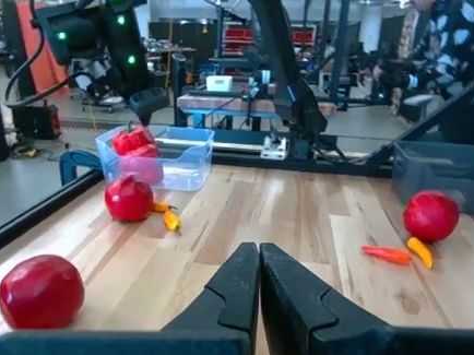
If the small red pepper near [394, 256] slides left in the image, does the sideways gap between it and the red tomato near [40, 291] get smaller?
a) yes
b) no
a
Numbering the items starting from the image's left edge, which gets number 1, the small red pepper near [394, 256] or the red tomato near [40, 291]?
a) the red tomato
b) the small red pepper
a
